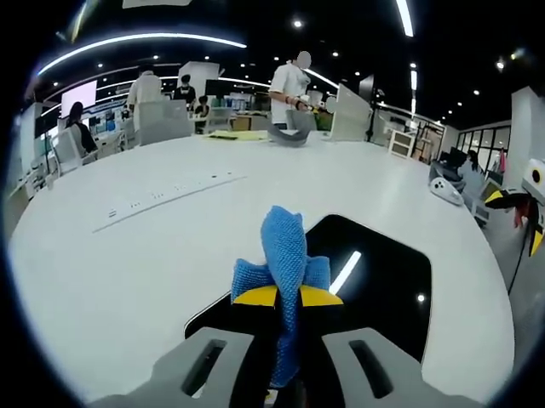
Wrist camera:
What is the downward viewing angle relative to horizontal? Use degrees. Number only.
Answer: 28
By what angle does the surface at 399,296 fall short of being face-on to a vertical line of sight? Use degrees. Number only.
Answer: 0
